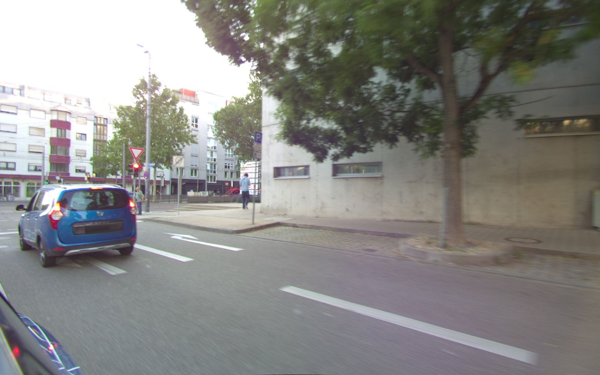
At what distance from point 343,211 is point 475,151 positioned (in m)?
6.07

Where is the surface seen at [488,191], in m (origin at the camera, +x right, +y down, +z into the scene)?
(6.13, 0.14, 9.87)

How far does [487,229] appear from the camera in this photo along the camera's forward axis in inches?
361

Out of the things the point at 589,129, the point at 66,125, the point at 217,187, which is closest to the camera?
the point at 589,129

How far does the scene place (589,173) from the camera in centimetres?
891

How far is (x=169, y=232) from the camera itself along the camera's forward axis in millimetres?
11920

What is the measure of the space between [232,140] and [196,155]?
22.6 m

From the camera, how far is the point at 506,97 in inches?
240

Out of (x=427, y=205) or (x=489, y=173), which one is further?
(x=427, y=205)

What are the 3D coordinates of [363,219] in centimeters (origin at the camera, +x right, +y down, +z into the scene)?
(263, 124, 1196)

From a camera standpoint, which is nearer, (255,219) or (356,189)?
(356,189)

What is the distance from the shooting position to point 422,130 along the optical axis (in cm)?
886

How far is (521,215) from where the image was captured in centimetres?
955

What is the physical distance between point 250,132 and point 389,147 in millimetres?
40714

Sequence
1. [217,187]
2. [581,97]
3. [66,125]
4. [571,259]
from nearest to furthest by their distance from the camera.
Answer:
[571,259], [581,97], [66,125], [217,187]

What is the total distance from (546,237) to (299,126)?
7183 mm

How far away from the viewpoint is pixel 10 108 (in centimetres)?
4696

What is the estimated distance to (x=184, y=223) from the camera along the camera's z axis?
1352cm

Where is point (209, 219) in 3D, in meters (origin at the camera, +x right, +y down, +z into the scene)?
(-4.02, 1.50, 14.63)

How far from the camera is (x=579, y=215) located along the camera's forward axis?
898 cm

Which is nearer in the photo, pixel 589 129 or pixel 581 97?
pixel 581 97

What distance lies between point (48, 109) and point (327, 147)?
58096 mm

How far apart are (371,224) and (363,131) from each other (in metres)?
3.58
